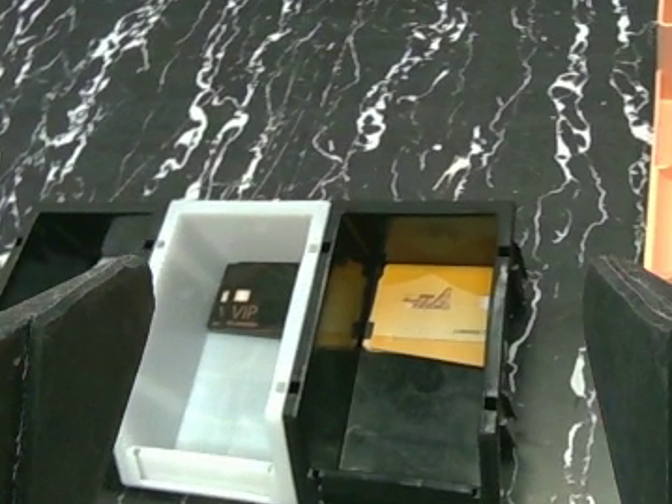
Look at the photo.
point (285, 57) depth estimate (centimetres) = 67
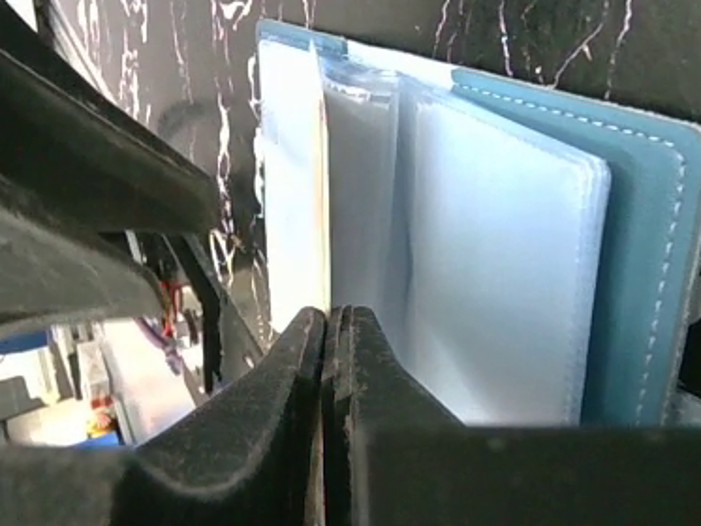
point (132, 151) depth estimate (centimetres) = 18
